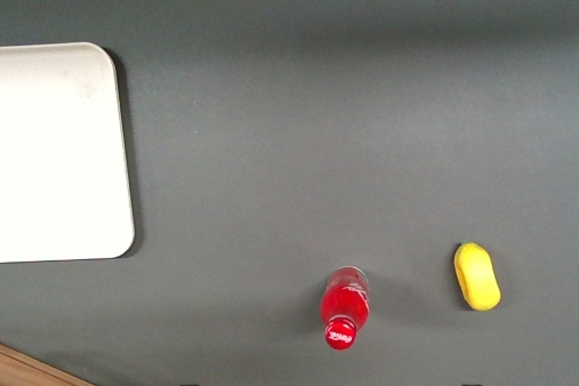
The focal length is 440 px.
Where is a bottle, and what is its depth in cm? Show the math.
Location: (344, 304)
Opposite edges: (320, 308), (368, 308)
Apparent size = 368 − 320 = 48 px
Actual size ≈ 5.0 cm
Depth = focal length × actual size ÷ apparent size = 440 × 5.0 ÷ 48 = 45.8 cm
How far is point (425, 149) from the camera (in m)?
0.556
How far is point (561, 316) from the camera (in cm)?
58.3
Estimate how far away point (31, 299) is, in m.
0.587
